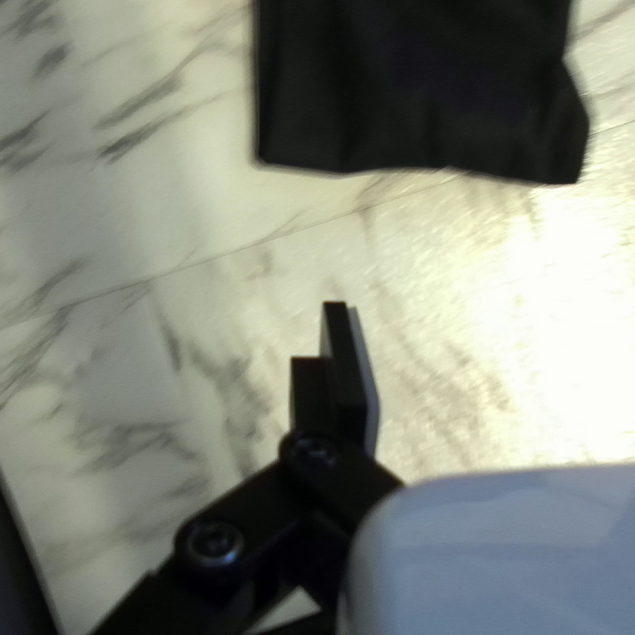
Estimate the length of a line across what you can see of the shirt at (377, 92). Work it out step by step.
True size ≈ 22.7 cm
Edge pixels: (256, 92), (577, 92)
Apparent size = 577 - 256 = 321 px
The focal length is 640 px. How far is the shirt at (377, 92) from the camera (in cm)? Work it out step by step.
Distance from the camera = focal length × true size / apparent size = 640 × 22.7 / 321 = 45.3 cm
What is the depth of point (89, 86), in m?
0.47
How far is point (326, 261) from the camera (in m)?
0.50
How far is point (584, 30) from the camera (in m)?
0.49
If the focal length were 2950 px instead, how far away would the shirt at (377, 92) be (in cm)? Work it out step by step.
Distance from the camera = focal length × true size / apparent size = 2950 × 22.7 / 321 = 208.6 cm
